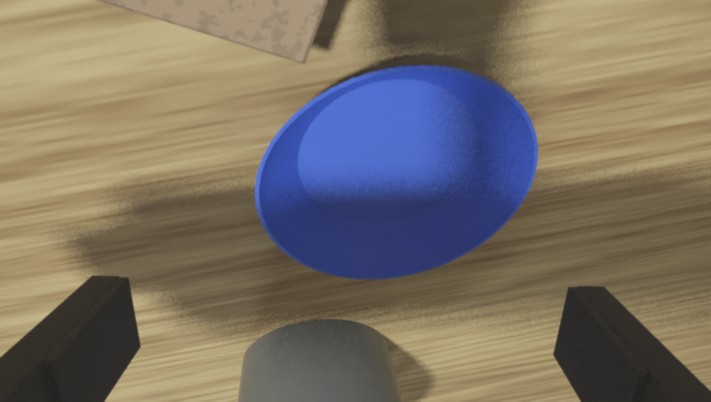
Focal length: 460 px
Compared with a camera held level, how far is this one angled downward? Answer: 45°
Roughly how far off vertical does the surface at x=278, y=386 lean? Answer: 4°
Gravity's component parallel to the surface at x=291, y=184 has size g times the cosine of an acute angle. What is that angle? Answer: 40°
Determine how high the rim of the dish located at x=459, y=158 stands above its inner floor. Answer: 0.6 inches
